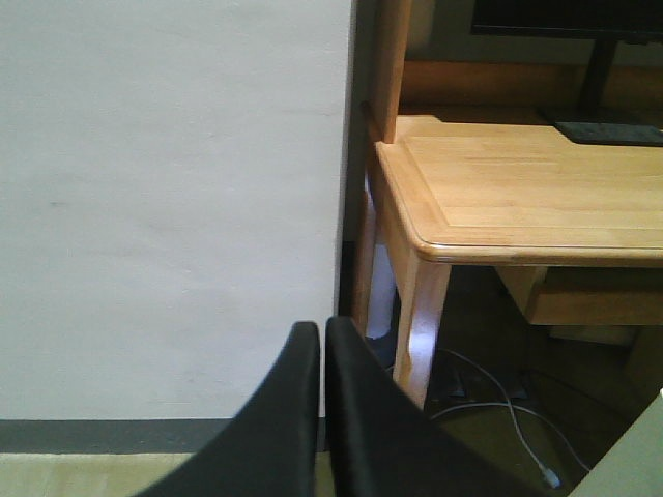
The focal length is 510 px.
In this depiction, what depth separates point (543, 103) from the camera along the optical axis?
0.99 metres

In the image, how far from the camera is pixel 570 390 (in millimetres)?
1364

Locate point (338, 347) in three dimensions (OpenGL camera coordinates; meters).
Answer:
(0.003, -0.024, -0.101)

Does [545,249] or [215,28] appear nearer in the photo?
[545,249]

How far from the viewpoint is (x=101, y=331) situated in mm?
953

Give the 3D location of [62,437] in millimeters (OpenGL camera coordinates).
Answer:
(-548, -447, -1098)

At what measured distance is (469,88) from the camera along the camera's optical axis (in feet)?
3.20

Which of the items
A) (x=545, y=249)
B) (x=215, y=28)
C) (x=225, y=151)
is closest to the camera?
(x=545, y=249)

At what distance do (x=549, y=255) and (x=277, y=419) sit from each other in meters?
0.53

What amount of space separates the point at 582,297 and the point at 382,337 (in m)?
0.78

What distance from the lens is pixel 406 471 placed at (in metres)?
0.06

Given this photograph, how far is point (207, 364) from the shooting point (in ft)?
3.31

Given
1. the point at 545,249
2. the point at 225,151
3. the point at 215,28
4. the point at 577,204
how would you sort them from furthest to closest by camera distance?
the point at 225,151, the point at 215,28, the point at 577,204, the point at 545,249

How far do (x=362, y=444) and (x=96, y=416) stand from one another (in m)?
1.17

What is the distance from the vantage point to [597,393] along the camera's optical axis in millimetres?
1361

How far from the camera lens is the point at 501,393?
4.391ft

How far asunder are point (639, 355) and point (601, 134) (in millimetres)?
857

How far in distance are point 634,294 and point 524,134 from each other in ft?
1.14

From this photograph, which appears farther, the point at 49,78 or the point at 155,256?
the point at 155,256

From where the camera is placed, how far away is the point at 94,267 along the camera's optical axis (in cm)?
88.0

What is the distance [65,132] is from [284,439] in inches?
31.34

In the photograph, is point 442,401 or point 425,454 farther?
point 442,401

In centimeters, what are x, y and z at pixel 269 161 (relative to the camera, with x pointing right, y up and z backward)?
(-7.9, 10.2, -79.3)
